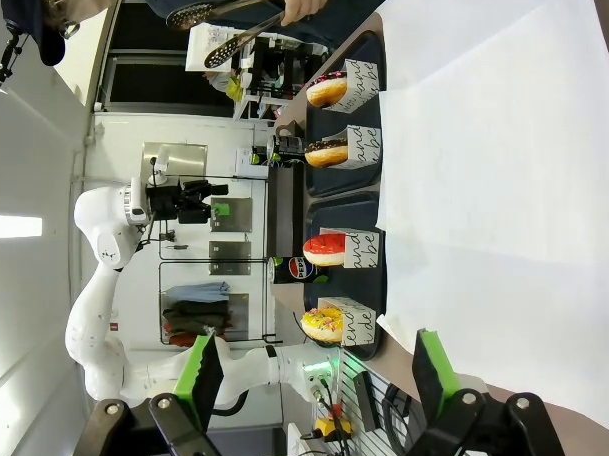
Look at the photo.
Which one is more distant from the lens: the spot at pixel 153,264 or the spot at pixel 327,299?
The spot at pixel 153,264
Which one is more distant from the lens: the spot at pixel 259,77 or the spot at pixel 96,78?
The spot at pixel 96,78
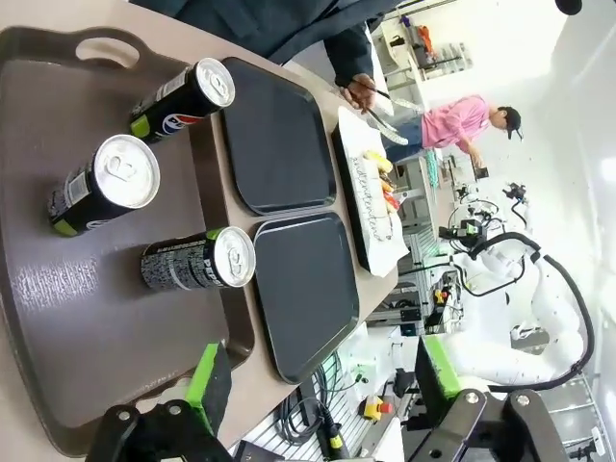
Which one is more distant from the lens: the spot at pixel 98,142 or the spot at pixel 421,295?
The spot at pixel 421,295
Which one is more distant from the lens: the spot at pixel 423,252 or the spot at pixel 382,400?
The spot at pixel 423,252
